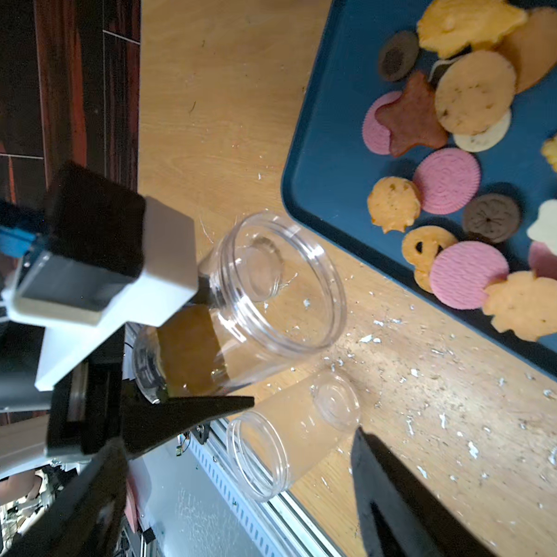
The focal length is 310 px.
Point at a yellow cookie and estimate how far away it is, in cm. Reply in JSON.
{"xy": [457, 24], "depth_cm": 19.8}
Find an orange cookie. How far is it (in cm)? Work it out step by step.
Position in the image: (476, 87)
Endpoints: (449, 68), (500, 118)
Apparent span = sqrt((500 - 449)^2 + (118 - 68)^2) = 71 px
Physical span ≈ 4.3 cm
Depth = focal length * physical span / apparent span = 310 * 4.3 / 71 = 18.8 cm
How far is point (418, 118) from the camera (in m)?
0.22
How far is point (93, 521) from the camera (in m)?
0.08
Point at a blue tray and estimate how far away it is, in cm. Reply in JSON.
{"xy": [324, 184], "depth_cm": 30.3}
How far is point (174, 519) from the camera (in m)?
0.68
